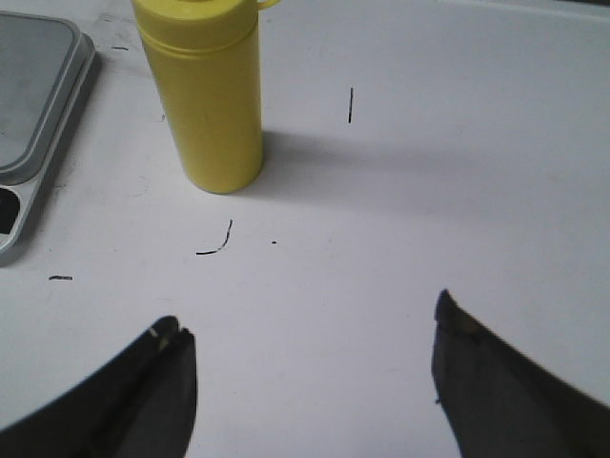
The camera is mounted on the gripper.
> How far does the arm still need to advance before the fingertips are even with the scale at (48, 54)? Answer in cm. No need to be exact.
Approximately 28 cm.
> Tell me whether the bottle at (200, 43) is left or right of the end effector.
Left.
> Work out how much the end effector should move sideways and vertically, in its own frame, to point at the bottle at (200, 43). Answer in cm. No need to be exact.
5 cm to the left and 7 cm up.
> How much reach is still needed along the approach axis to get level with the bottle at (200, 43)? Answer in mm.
Approximately 145 mm.
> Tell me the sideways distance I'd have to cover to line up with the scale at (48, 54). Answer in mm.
199 mm to the left.
